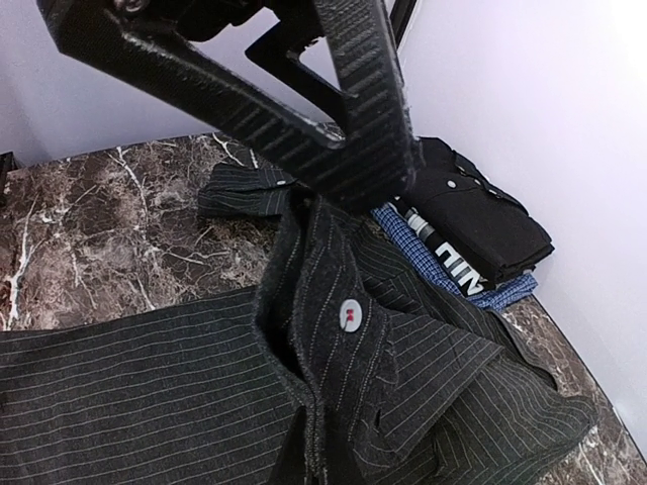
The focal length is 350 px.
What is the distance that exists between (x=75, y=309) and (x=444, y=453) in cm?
39.8

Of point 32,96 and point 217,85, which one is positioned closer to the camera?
point 217,85

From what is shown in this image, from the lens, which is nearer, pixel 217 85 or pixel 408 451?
pixel 217 85

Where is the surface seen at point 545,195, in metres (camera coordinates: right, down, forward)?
(0.369, -0.076, 0.466)

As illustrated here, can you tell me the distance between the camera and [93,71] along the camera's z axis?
39.2cm

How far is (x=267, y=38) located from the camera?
12.6cm

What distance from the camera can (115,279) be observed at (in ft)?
1.081

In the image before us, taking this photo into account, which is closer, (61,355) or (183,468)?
(183,468)

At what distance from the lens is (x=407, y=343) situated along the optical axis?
329 millimetres

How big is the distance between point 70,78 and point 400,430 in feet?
1.976

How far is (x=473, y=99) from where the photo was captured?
533 millimetres

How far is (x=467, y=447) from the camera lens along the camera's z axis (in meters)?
0.279

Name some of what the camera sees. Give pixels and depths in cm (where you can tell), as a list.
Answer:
- blue lettered shirt (455,271): 40.2 cm
- cuff (347,315)
- plain black shirt (485,222): 41.6 cm

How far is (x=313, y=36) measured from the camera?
12.3 cm

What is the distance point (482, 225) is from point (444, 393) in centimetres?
22.1

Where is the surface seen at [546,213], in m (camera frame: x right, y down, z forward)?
(0.373, -0.048, 0.471)

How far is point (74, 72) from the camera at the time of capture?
37.5 centimetres

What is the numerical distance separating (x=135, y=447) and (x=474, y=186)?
0.511m
